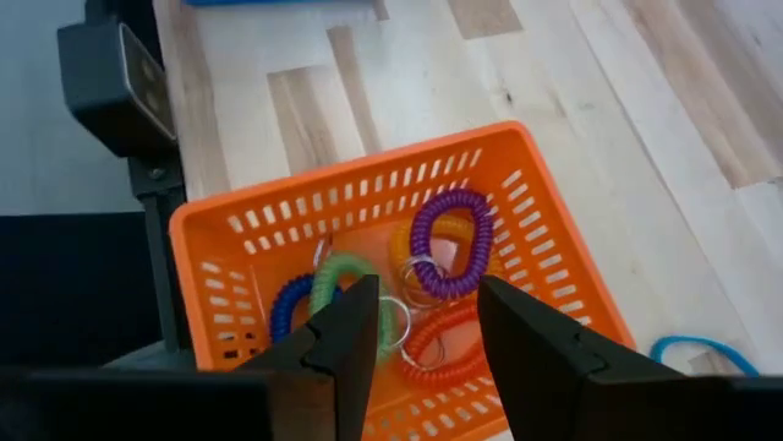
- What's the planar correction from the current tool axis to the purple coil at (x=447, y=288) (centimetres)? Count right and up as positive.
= [1.4, -3.7]
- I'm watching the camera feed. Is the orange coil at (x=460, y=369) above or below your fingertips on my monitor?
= Below
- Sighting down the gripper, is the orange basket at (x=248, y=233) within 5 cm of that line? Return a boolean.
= False
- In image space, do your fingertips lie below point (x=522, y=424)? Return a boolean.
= False
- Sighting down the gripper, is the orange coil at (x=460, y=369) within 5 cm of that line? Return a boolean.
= False
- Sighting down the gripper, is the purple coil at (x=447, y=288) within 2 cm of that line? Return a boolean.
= False
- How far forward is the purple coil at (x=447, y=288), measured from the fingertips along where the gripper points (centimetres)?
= 6.5
